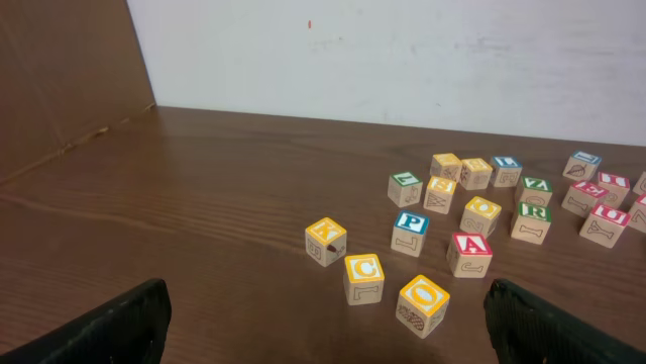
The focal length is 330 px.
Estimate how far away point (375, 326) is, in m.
0.266
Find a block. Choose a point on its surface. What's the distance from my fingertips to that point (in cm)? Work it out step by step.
Where the fingertips would meet: at (322, 298), depth ≈ 9.5 cm
Block: at (471, 252), depth ≈ 29.3 cm
Forward = object depth − fingertip depth = 29.3 − 9.5 = 19.8 cm
Right of the fingertips ≈ 13.2 cm
Down from the fingertips ≈ 2.9 cm
Distance = √(forward² + right² + down²) = √(19.8² + 13.2² + 2.9²) = 24.0 cm
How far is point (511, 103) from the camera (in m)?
0.546
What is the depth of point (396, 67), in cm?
55.8
